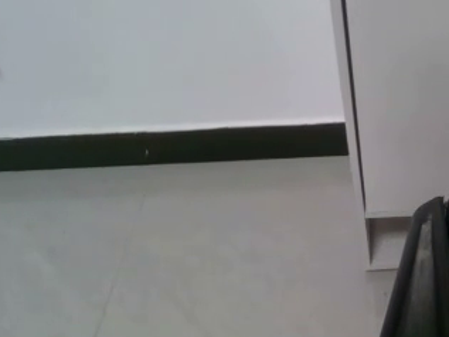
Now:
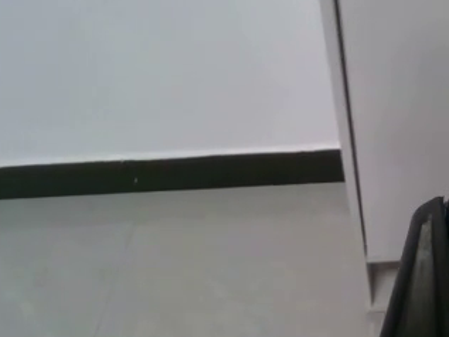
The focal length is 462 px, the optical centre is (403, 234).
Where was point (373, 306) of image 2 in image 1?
[371, 265]
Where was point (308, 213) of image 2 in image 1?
[310, 183]
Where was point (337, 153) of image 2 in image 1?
[341, 128]
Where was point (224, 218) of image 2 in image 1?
[231, 188]
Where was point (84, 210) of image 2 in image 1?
[98, 181]
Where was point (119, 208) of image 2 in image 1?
[132, 180]
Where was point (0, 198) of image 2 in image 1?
[19, 171]
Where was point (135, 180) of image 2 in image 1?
[147, 152]
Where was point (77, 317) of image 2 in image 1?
[94, 277]
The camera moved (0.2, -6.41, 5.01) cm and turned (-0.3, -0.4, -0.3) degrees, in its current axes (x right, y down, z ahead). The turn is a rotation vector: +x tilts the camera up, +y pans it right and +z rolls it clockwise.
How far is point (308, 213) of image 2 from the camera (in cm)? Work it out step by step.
Same point in image 1: (310, 183)
Lens distortion: small
Corrected for the turn = (310, 183) rotated by (0.3, 0.4, 0.3) degrees = (314, 180)
Disparity in y = 180 - 213 = -33 px
Pixels from centre = 180 - 234 = -54 px
Depth = (focal length × move down - pixels from centre × move ahead) / disparity = (462 × (-6.41) - (-54) × 5.01) / (-33) = (-2961.42 - (-270.54)) / (-33) = -2690.88 / (-33) = 81.5 cm
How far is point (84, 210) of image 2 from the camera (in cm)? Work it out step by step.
Same point in image 1: (98, 181)
Lens distortion: small
Corrected for the turn = (98, 181) rotated by (0.3, 0.4, 0.3) degrees = (103, 177)
Disparity in y = 177 - 210 = -33 px
Pixels from centre = 177 - 234 = -57 px
Depth = (focal length × move down - pixels from centre × move ahead) / disparity = (462 × (-6.41) - (-57) × 5.01) / (-33) = (-2961.42 - (-285.57)) / (-33) = -2675.85 / (-33) = 81.1 cm
